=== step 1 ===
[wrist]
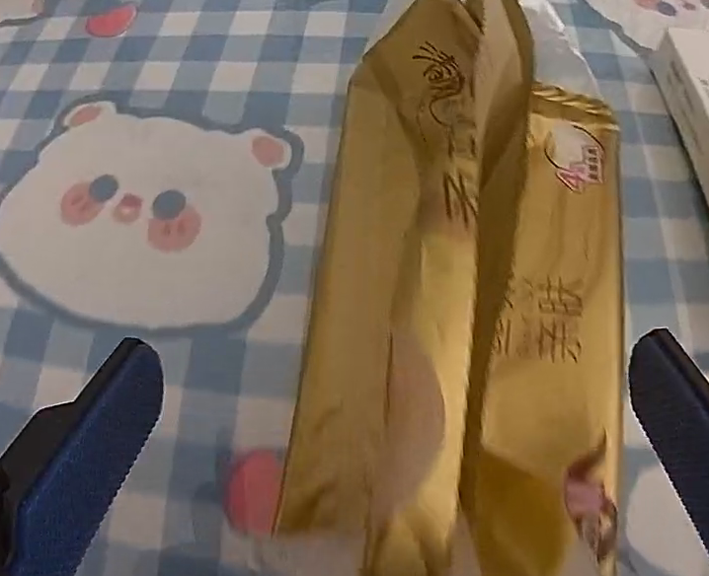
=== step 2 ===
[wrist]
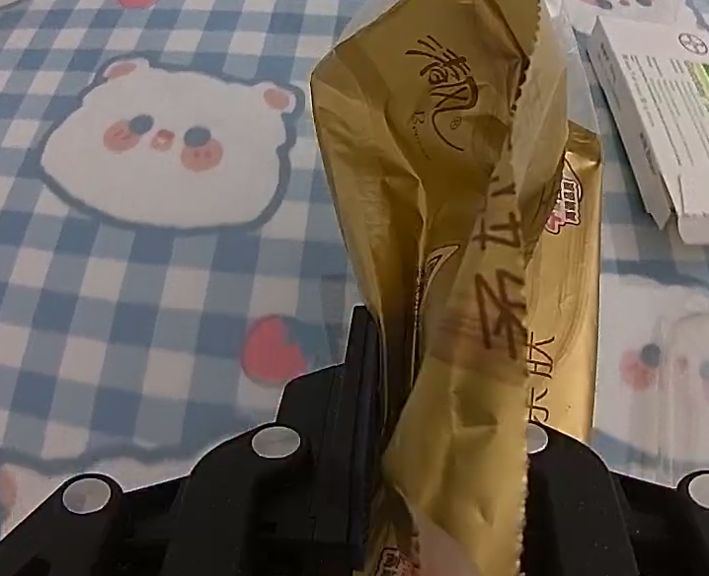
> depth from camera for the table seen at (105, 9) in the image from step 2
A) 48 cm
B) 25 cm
B)
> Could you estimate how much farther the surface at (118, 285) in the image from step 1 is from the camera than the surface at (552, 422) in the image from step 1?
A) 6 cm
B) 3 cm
B)
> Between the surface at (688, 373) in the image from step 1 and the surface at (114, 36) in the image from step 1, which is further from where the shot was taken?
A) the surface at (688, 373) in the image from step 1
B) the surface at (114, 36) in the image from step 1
B)
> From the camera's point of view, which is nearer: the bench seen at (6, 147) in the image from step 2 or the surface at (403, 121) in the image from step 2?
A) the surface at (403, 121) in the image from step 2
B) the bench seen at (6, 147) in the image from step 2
A)
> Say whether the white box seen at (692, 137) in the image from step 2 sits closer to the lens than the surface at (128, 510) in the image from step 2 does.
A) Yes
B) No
B)
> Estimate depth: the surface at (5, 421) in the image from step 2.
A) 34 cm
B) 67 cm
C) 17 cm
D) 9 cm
C)
